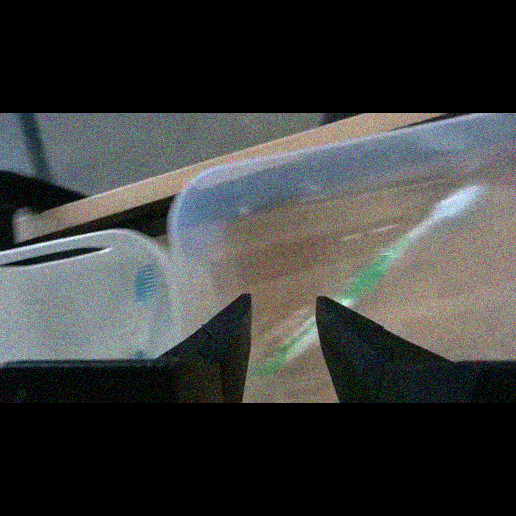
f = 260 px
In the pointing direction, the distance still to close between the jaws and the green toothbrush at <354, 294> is 7 cm.
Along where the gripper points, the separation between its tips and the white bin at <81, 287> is 8 cm.
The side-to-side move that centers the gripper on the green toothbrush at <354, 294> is 5 cm to the right.
